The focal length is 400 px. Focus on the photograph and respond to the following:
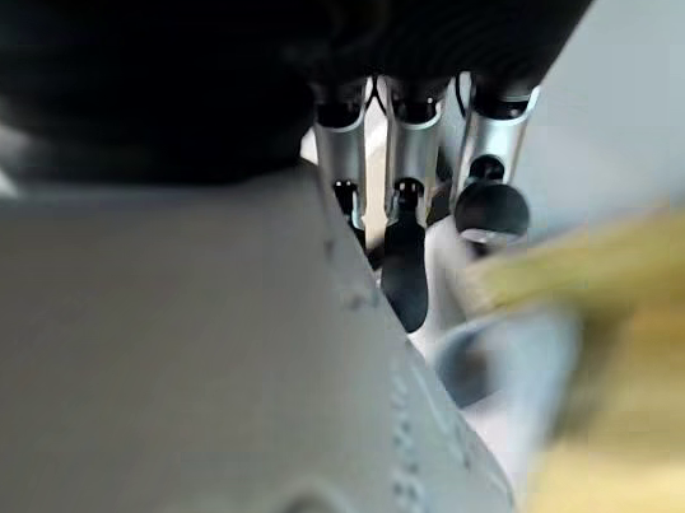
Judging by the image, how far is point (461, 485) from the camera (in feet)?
0.28

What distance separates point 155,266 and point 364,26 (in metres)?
0.03

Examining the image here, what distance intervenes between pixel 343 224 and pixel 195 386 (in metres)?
0.04

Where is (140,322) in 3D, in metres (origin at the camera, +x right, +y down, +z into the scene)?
(-0.022, 0.007, 0.041)

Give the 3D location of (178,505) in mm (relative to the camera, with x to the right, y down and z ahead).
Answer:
(-15, 23, 34)

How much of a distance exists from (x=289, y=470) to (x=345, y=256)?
3.3 centimetres

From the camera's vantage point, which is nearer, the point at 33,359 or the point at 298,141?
the point at 33,359

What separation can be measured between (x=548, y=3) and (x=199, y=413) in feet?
0.19

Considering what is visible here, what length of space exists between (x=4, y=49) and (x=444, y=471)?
0.280 feet

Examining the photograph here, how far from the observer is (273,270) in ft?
0.18

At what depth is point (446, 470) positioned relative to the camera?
7.3 cm

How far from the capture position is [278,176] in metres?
0.06

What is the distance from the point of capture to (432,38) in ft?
0.16

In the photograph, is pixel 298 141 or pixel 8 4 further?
pixel 298 141

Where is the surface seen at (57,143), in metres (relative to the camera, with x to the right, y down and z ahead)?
(-0.036, -0.014, 0.050)

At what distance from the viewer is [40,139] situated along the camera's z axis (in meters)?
0.05

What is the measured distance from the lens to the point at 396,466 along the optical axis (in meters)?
0.05

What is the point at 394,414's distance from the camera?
5.6cm

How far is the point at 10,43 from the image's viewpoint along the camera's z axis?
0.129 ft

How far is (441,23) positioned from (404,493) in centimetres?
5.6

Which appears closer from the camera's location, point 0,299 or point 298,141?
point 0,299
